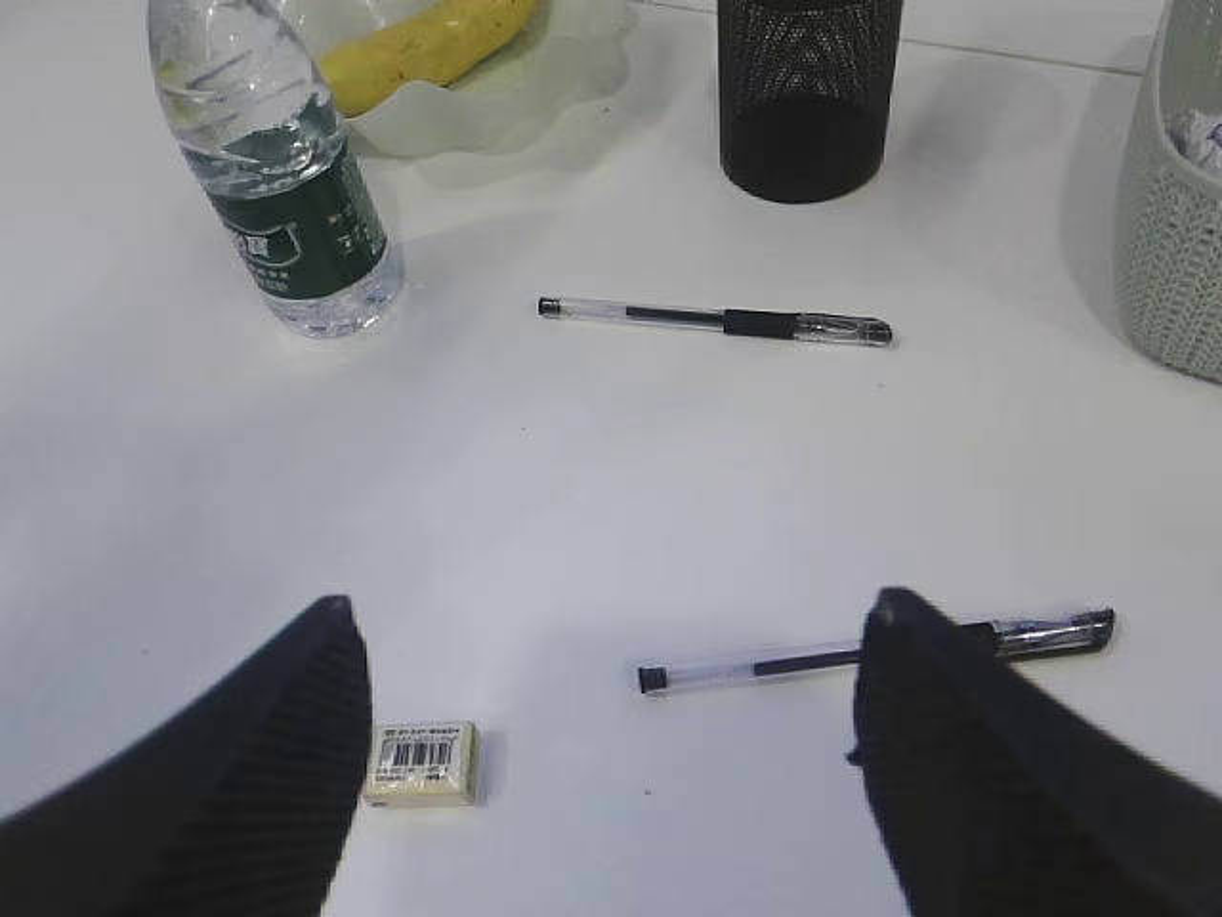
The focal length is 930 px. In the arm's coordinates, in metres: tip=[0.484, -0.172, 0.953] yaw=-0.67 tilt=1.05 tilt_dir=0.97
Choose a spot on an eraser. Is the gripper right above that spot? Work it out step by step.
Eraser: at (421, 757)
Where the gripper would land: (679, 877)
Gap right in the image ≈ -0.076 m
Gap up in the image ≈ 0.035 m
Image right, in the arm's axes = (cos(yaw), sin(yaw)) = (cos(-0.67), sin(-0.67)) = (0.784, -0.621)
Image up, in the arm's axes = (-sin(yaw), cos(yaw)) = (0.621, 0.784)
Move = gap right · image right + gap up · image up = -0.076 · (0.784, -0.621) + 0.035 · (0.621, 0.784) = (-0.038, 0.075) m
New position = tip + move = (0.484, -0.172) + (-0.038, 0.075) = (0.446, -0.097) m
Distance to move = √((-0.038)² + 0.075²) = 0.084 m
Lined up (within 0.02 m)? 0.084 ≥ 0.02, so no
